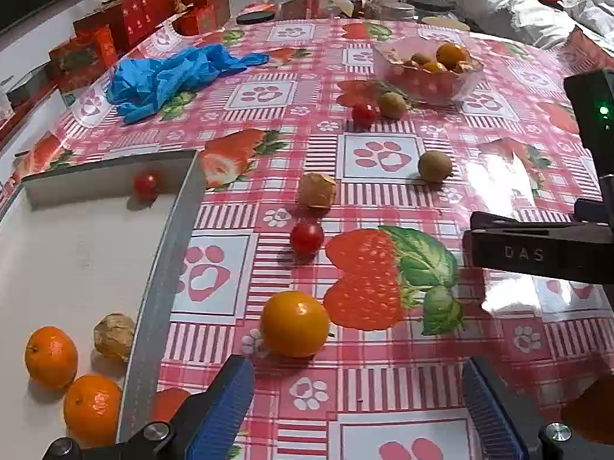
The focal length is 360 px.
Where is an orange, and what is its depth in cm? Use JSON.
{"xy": [295, 324], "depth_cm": 16.6}
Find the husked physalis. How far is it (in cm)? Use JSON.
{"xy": [114, 337], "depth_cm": 15.7}
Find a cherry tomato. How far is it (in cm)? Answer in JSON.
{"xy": [144, 182], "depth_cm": 23.6}
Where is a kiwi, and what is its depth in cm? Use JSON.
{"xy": [435, 165], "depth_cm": 25.9}
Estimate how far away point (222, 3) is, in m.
2.059
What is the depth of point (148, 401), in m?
0.154
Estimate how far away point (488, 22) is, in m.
1.680
